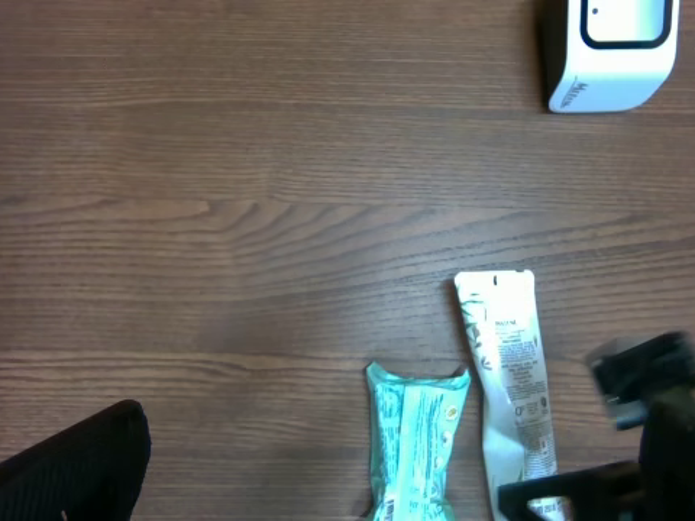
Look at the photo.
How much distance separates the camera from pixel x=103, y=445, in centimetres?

Around 8.3 centimetres.

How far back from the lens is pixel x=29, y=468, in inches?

Close to 2.7 inches.

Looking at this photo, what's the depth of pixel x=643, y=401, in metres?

I'd estimate 0.204 metres.

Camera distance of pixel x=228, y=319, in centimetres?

It's roughly 38.0 centimetres from the lens.

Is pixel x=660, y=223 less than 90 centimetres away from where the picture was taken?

yep

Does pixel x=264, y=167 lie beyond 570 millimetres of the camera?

nope

